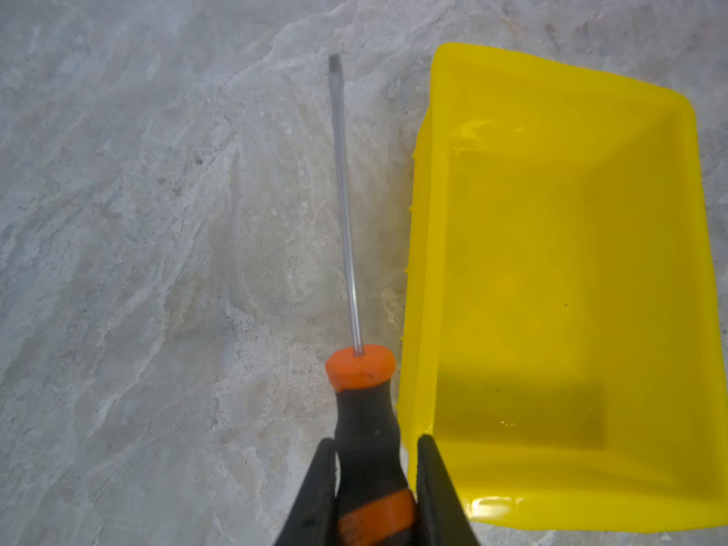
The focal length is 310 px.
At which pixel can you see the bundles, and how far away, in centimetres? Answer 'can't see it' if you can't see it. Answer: can't see it
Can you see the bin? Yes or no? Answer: Yes.
